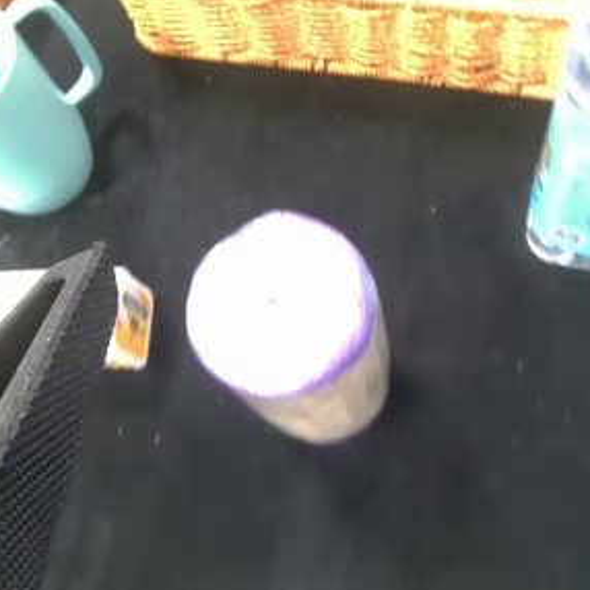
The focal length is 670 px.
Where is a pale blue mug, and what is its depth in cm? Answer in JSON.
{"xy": [13, 151], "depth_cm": 33.6}
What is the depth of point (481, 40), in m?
0.33
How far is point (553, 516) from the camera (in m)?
0.29
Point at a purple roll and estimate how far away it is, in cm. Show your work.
Location: (283, 312)
Opposite edges: (236, 391), (364, 262)
Span in the image = √((364 − 236)² + (391 − 262)²) = 182 px
True span ≈ 6.0 cm
Distance = focal length × true span ÷ span in the image = 670 × 6.0 ÷ 182 = 22.1 cm
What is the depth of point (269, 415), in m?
0.26
